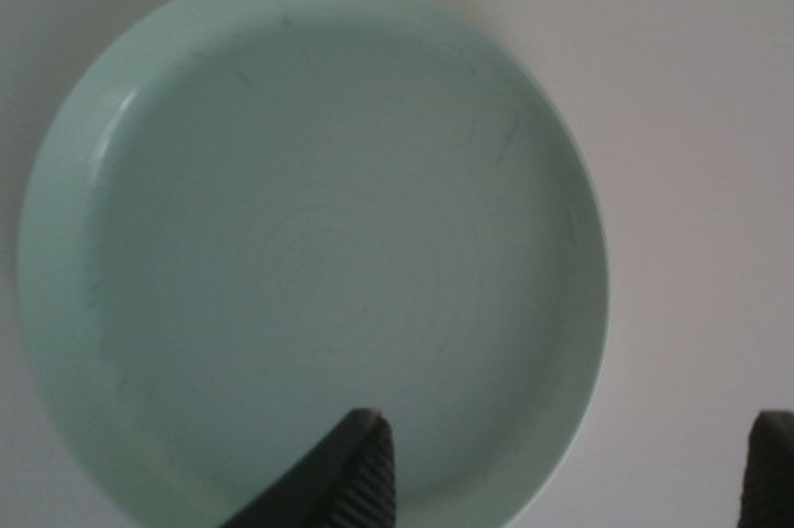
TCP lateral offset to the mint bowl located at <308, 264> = 7.7 centimetres to the left
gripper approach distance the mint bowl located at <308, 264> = 15.9 centimetres
